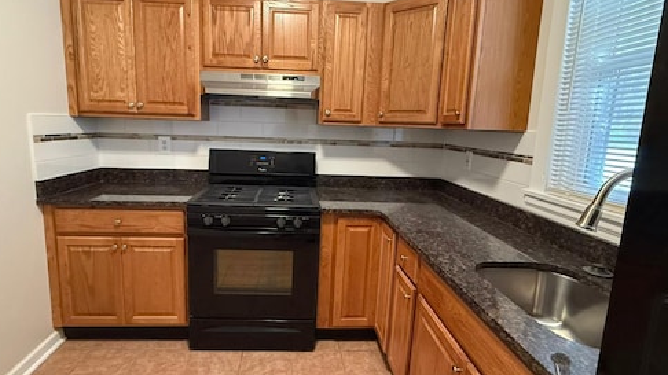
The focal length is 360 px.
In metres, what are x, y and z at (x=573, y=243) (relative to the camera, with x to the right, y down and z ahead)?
(0.99, 0.23, 1.56)

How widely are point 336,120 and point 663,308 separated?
6.75ft

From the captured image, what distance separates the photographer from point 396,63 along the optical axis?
2.30 metres

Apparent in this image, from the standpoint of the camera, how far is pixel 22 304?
181cm

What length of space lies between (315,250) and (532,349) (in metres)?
1.40

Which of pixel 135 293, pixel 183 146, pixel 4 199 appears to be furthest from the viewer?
pixel 183 146

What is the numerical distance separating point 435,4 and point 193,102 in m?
1.58

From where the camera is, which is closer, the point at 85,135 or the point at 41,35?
the point at 41,35

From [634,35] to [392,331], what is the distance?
1638 mm

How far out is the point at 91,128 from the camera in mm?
2384

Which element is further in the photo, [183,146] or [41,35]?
[183,146]

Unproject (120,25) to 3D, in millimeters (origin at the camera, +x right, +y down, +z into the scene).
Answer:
(-1333, -1008, 2109)

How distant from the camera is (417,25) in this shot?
85.7 inches

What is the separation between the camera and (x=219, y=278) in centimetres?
212

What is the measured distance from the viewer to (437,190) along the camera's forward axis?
2822 mm

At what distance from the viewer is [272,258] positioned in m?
2.14

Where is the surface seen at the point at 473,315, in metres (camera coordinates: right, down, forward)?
(0.42, 0.39, 1.12)

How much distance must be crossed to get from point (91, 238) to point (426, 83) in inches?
87.1

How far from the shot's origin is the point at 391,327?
196 centimetres

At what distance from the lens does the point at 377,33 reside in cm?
232

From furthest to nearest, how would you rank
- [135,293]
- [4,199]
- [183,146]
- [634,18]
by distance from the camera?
[183,146]
[135,293]
[4,199]
[634,18]

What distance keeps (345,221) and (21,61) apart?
1.97 m

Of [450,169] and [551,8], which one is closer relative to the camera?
[551,8]
